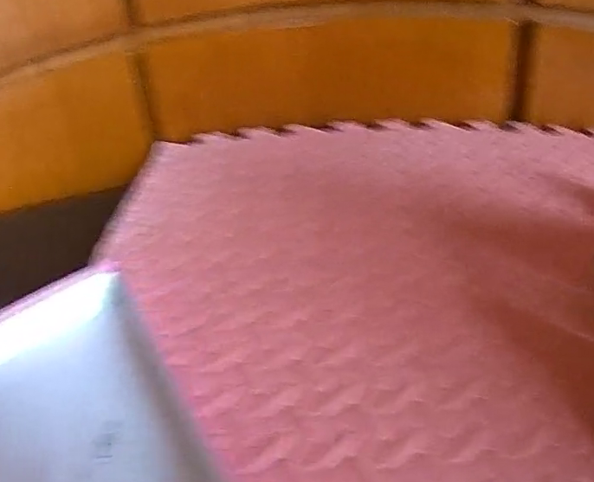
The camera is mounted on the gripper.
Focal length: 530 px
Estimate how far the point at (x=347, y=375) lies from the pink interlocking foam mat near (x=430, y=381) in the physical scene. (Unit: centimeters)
4.3 centimetres
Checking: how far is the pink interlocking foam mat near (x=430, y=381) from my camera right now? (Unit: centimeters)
26.1 centimetres
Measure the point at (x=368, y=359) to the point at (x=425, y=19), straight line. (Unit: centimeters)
36.1 centimetres
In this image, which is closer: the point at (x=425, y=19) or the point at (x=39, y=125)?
The point at (x=425, y=19)
